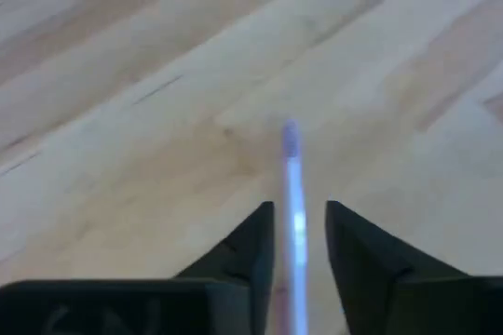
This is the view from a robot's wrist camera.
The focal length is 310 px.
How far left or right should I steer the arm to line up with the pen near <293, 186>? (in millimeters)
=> It comes to 2 millimetres to the left.
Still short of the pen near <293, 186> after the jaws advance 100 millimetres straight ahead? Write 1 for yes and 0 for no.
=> 0
